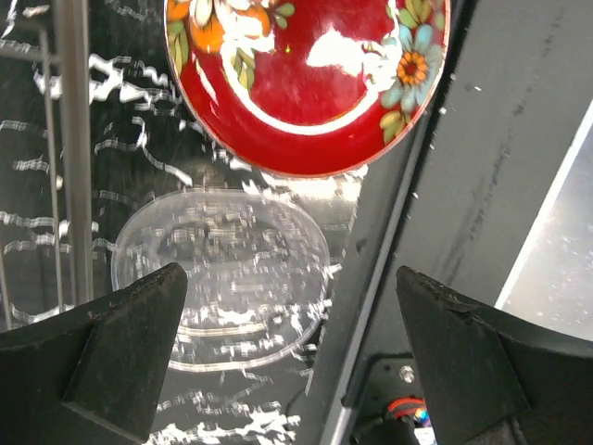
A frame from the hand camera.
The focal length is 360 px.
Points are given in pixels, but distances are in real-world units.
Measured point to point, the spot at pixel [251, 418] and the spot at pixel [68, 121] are 290 mm apart.
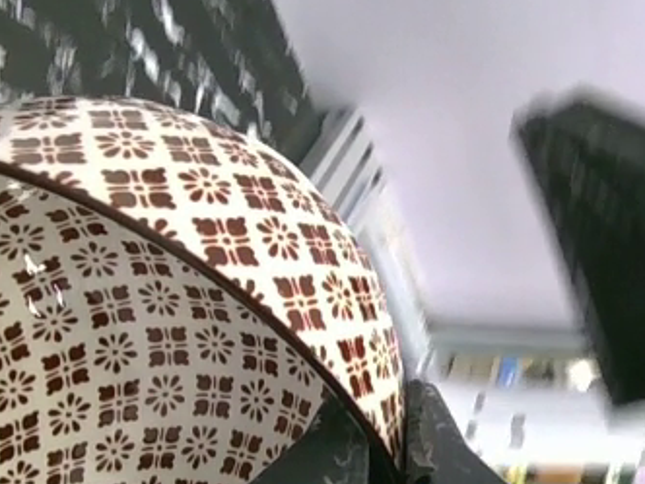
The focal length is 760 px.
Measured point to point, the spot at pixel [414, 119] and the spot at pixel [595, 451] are 357 mm apart.
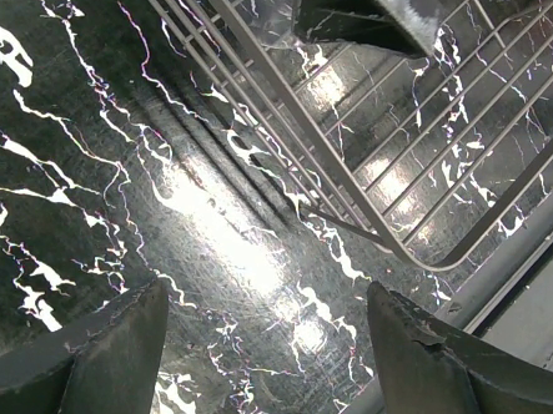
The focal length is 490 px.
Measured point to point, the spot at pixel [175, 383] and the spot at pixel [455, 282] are 213 mm apart.
